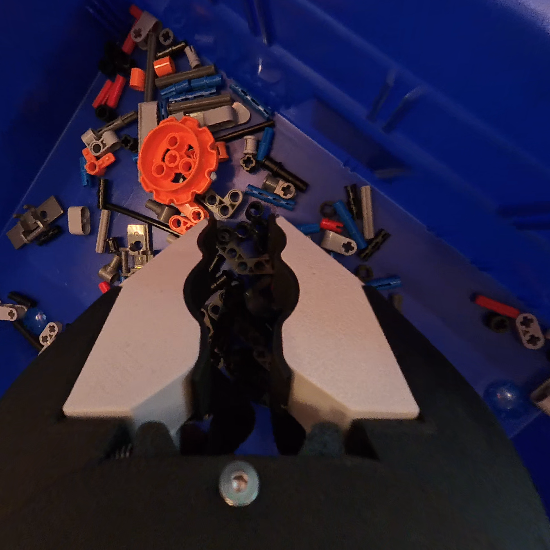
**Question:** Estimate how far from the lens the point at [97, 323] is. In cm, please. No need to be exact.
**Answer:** It's 8 cm away.

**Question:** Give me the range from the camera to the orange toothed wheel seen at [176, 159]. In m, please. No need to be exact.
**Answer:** Maybe 0.15 m.

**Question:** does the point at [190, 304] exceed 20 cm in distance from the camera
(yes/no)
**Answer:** no

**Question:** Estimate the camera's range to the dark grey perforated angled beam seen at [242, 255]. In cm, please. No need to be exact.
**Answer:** Close to 16 cm.

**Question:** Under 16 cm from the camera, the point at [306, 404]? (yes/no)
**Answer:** yes

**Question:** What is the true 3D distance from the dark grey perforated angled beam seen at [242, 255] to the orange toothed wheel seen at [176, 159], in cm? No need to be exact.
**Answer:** Around 5 cm.

